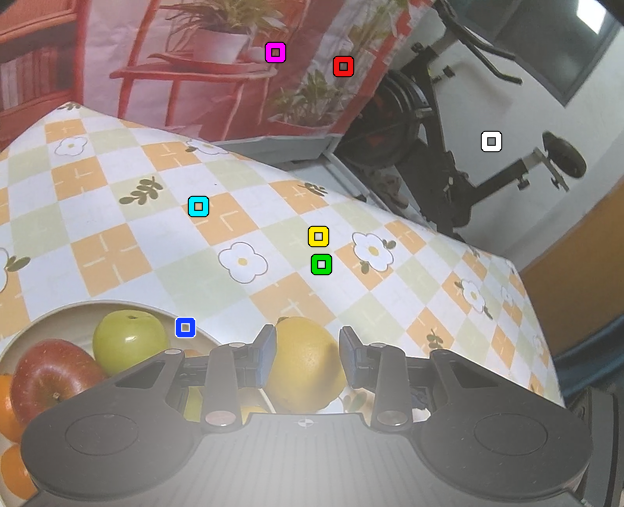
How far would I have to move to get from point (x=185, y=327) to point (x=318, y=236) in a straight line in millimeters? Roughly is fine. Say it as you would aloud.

One hundred seventy-nine millimetres.

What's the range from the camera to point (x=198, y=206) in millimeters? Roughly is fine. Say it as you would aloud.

Two hundred sixty-three millimetres.

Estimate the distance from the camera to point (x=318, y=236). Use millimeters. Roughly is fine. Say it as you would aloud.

Three hundred seven millimetres.

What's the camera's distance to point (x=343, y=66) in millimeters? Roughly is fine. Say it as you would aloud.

Eight hundred seventeen millimetres.

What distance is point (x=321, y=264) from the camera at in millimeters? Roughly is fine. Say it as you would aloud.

Two hundred eighty-five millimetres.

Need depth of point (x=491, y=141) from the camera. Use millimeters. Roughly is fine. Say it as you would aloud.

One thousand sixty-one millimetres.

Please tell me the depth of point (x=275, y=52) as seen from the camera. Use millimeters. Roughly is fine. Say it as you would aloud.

Six hundred thirty millimetres.

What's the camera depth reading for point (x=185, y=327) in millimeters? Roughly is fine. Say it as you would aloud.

One hundred sixty-six millimetres.

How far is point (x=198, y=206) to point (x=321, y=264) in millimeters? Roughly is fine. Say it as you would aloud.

One hundred thirty-two millimetres.

